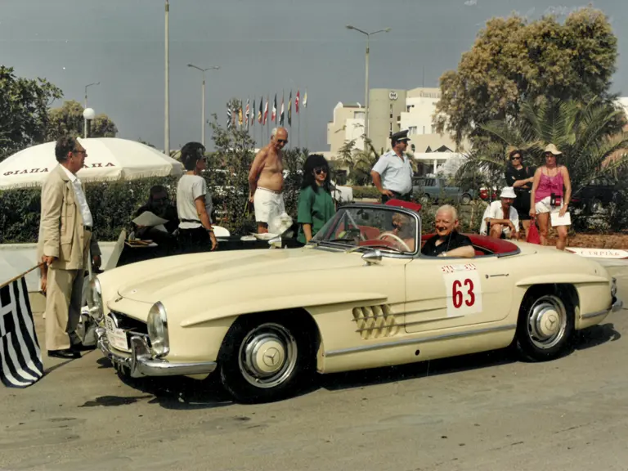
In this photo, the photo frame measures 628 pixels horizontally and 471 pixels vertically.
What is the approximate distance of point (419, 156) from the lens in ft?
204

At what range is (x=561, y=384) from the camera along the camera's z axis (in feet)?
18.2

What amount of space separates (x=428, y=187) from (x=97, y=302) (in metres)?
27.0

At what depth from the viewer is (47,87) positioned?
100 ft

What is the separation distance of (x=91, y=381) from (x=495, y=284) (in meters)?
3.14

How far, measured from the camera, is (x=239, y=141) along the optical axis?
14.0 meters

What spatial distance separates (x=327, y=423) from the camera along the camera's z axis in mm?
4641

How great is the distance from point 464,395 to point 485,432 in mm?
784

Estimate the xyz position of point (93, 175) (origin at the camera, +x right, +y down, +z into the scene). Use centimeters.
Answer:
(-241, -66, 830)

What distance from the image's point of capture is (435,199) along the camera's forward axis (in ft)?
54.7

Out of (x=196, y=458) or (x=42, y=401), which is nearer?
(x=196, y=458)

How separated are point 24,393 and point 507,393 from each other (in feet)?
11.2

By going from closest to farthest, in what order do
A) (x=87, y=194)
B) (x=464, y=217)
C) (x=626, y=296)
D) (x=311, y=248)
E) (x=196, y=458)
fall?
(x=196, y=458) < (x=311, y=248) < (x=626, y=296) < (x=87, y=194) < (x=464, y=217)

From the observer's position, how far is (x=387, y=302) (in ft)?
17.3

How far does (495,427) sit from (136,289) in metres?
2.54

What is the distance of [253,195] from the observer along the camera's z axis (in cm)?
955

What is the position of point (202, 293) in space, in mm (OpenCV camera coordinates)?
(-700, 367, 4754)

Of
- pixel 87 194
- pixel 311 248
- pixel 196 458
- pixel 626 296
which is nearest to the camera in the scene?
pixel 196 458

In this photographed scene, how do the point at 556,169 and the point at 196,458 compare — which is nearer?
the point at 196,458

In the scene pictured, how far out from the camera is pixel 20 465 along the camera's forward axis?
13.0 feet

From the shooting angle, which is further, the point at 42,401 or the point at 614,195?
the point at 614,195

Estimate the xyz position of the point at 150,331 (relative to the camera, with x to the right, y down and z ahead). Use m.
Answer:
(-1.01, 0.59, 4.68)

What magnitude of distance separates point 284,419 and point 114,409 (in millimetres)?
1161
